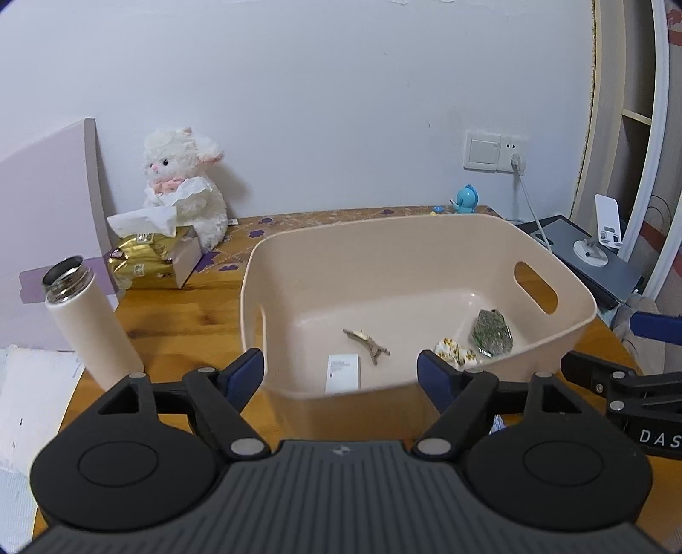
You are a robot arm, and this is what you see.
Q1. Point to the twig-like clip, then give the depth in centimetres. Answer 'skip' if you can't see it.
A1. [367, 342], 34.3 centimeters

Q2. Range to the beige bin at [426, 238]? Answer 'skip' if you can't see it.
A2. Around 36.3 centimeters.

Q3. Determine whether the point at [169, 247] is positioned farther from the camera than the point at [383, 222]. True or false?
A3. True.

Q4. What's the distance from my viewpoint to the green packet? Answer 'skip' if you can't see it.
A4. Around 32.5 centimeters.

